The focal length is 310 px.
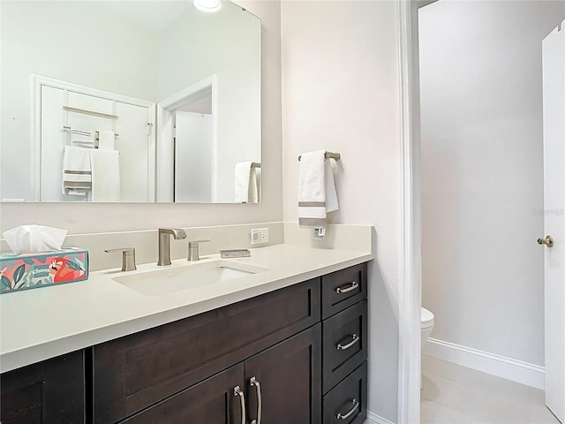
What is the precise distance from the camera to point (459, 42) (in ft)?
6.98

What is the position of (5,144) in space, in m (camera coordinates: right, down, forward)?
(-0.85, -0.21, 0.94)

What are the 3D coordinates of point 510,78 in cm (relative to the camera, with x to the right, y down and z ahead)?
(145, -85, 194)

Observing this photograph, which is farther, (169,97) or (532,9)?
(532,9)

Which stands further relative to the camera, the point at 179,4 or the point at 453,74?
the point at 453,74

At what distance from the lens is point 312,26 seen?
1.72 meters

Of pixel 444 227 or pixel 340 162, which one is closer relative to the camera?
pixel 340 162

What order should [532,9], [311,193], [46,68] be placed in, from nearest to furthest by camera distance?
1. [46,68]
2. [311,193]
3. [532,9]

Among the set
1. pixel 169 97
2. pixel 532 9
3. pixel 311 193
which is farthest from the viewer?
pixel 532 9

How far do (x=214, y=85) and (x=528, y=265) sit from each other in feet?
6.96

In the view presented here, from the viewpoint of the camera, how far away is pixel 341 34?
63.4 inches

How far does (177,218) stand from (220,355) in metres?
0.72

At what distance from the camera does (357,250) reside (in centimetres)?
152

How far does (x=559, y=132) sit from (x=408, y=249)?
101 centimetres

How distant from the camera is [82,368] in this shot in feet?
1.84

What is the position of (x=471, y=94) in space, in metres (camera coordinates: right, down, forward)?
(1.28, -0.80, 2.07)

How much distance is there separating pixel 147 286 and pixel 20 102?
71 cm

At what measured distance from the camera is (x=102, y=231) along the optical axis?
113 centimetres

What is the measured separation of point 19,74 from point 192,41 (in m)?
0.72

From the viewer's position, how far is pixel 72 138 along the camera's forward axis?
3.51 ft

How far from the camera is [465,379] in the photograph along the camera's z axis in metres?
1.95

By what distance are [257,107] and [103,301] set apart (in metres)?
1.32

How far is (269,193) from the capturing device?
1802 millimetres
